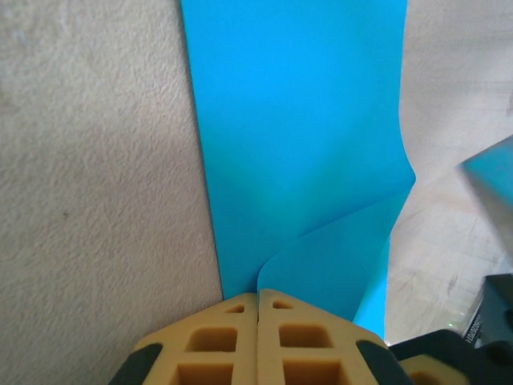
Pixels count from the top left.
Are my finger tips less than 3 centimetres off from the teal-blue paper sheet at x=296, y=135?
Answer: no
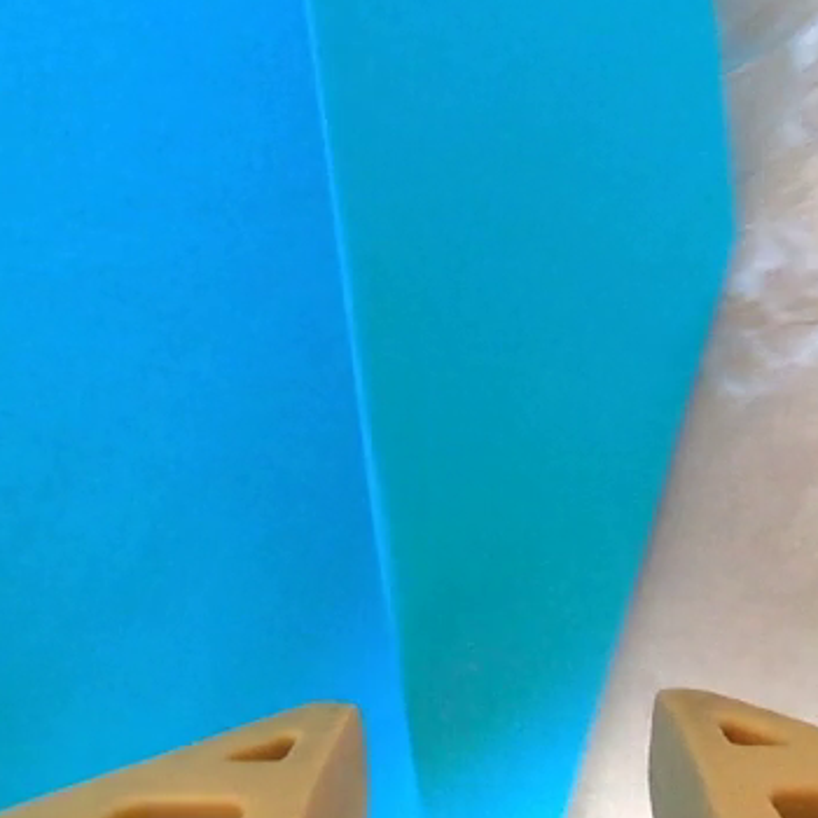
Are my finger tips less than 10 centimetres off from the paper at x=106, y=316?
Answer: yes
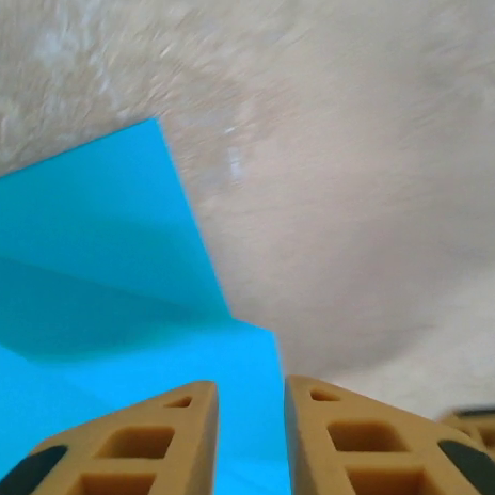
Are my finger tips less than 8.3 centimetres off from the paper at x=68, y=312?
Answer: yes
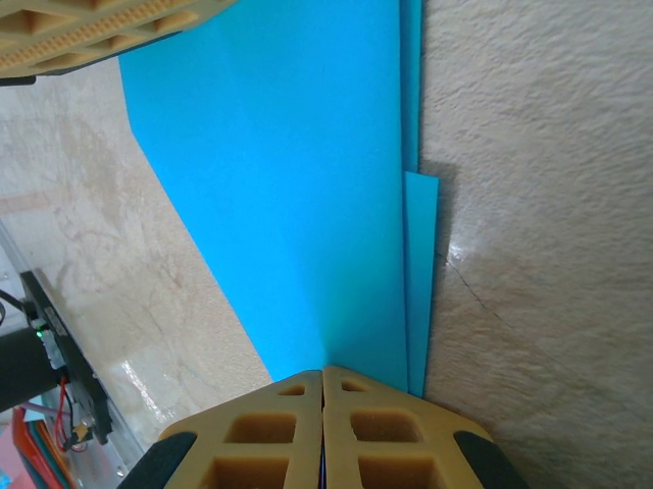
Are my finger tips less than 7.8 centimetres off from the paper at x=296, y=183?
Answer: yes
